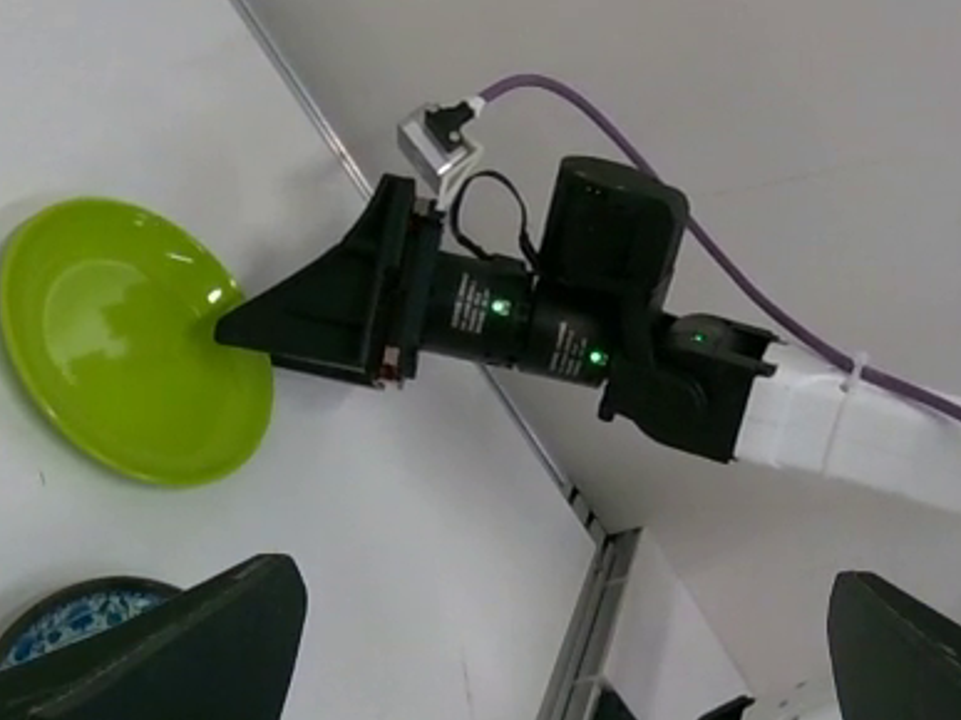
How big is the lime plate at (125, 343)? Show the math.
True size ≈ 15.0 cm
Edge pixels: (60, 201), (201, 483)
Size in the image = √((201 − 60)² + (483 − 201)²) = 315 px
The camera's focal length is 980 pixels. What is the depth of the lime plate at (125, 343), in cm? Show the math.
Depth = focal length × true size ÷ size in the image = 980 × 15.0 ÷ 315 = 46.7 cm
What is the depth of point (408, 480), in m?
0.65
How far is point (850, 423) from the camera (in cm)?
49.9
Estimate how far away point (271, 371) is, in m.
0.55
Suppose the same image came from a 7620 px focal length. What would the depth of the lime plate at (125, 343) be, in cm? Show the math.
Depth = focal length × true size ÷ size in the image = 7620 × 15.0 ÷ 315 = 362.9 cm
